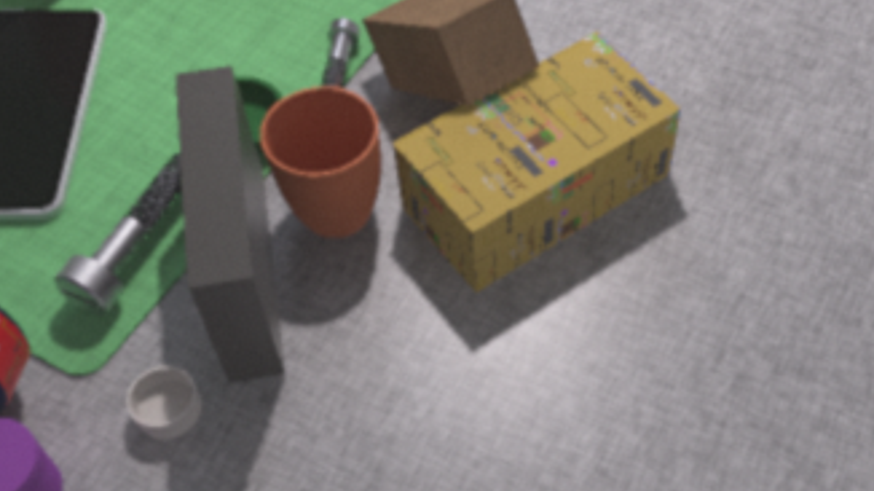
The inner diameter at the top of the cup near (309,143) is 5.4 cm.
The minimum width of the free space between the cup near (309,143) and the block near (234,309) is 0.8 cm.
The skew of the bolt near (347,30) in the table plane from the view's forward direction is 13 degrees.
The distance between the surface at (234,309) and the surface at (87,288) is 9.6 cm.
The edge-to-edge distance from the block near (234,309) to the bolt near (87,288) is 0.5 cm.
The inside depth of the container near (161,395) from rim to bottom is 1.2 cm.
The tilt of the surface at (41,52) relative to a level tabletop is 0 degrees.
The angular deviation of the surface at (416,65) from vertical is 0 degrees.
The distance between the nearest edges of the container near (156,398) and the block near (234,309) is 1.4 cm.
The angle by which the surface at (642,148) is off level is 89 degrees.
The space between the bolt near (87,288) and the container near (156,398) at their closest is 4.3 cm.
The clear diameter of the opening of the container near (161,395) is 2.9 cm.
